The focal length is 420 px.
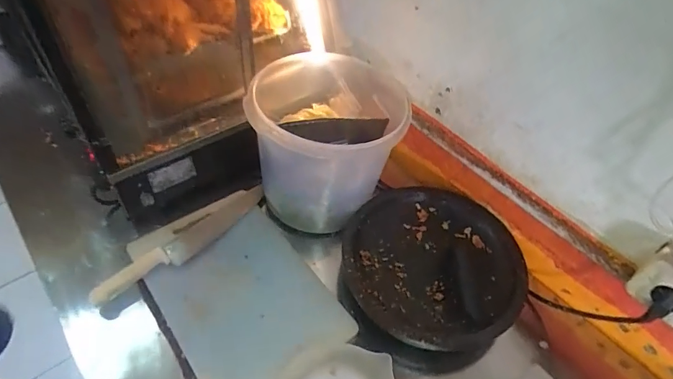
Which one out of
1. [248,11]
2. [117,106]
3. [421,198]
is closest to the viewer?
[248,11]

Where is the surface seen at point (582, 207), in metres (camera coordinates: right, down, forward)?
(0.359, 0.027, 0.619)

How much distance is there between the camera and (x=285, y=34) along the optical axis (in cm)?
74.3

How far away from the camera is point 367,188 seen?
70.9cm

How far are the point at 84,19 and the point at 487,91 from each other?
583 mm

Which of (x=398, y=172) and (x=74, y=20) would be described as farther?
(x=398, y=172)

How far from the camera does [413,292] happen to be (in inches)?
26.26

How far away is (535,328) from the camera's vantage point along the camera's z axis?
835 mm

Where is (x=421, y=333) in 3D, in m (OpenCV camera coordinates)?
(0.121, 0.206, 0.604)

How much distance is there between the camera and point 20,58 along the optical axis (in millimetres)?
1104

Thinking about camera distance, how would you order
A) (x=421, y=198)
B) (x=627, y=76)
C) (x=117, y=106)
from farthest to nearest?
1. (x=421, y=198)
2. (x=117, y=106)
3. (x=627, y=76)

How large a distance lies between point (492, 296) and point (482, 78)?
34.6cm

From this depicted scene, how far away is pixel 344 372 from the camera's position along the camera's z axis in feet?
1.869

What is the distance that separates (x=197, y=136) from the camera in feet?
2.397

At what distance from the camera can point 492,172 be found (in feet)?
2.292

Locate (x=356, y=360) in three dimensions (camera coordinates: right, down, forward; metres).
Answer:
(0.027, 0.230, 0.571)

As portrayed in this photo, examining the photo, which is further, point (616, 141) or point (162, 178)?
point (162, 178)

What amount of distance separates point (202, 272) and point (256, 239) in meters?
0.109

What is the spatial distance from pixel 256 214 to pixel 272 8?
1.163 ft

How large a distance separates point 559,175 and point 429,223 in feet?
0.732

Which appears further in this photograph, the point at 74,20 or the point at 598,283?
the point at 598,283

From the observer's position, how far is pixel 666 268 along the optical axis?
0.503 m

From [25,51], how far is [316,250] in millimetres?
953
